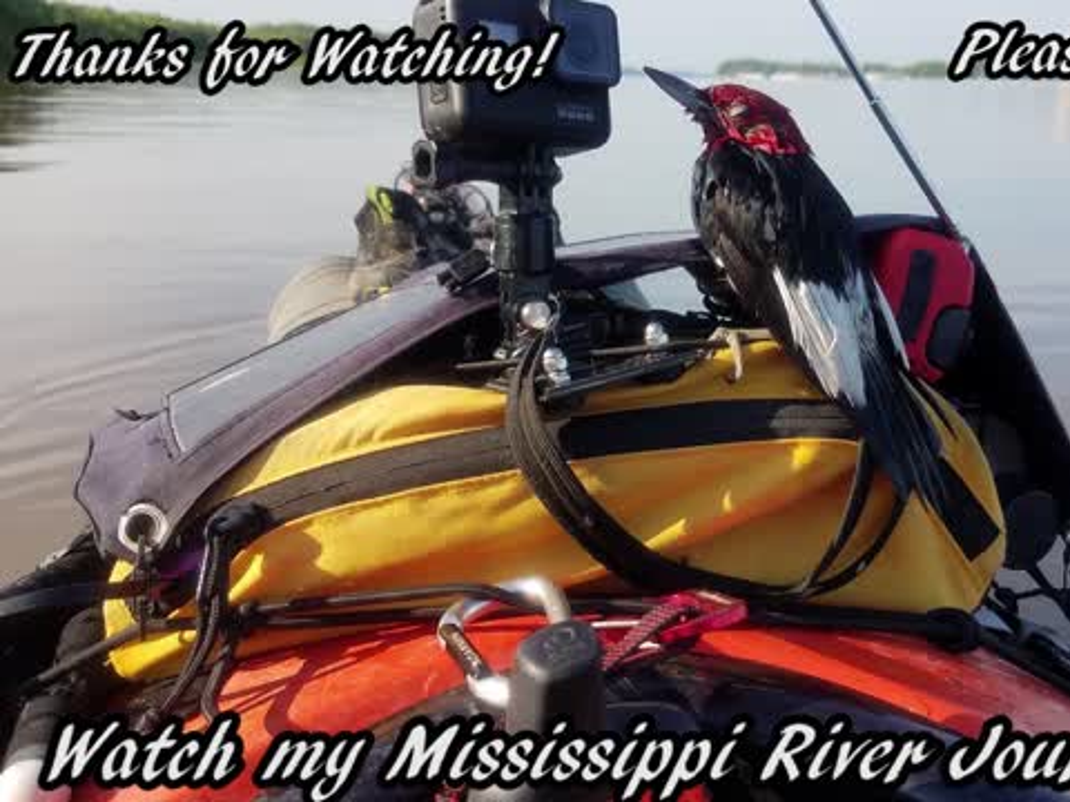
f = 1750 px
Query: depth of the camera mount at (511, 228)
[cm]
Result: It's roughly 82.3 cm from the lens.
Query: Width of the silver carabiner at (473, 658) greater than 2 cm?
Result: Yes.
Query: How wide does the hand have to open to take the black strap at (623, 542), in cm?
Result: Looks like 1.8 cm.
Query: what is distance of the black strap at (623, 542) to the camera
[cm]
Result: Its depth is about 74.6 cm.
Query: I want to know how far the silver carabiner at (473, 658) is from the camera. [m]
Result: The camera is 0.672 m from the silver carabiner at (473, 658).
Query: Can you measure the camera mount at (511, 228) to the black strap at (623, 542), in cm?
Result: My estimate is 17.0 cm.
